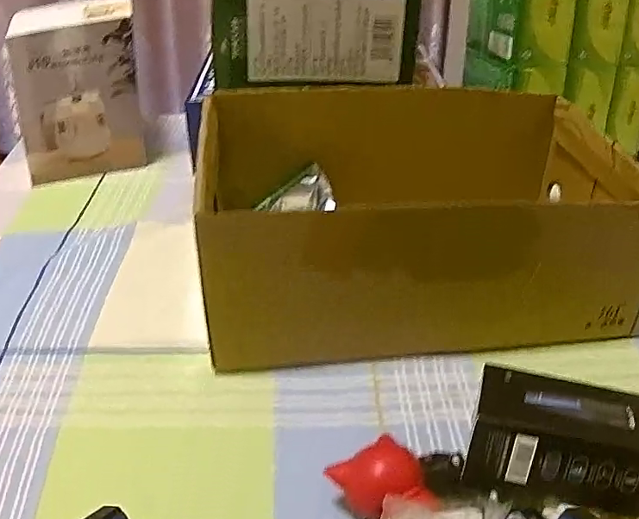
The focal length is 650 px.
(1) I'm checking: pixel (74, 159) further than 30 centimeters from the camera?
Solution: Yes
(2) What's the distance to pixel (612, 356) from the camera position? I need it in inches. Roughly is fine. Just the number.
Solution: 18
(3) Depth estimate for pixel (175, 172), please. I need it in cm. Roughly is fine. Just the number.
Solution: 70
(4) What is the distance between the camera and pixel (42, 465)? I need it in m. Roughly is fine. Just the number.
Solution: 0.37
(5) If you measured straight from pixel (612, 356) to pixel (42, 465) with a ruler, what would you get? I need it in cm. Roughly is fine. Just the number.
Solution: 43
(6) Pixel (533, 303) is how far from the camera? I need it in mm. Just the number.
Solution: 447
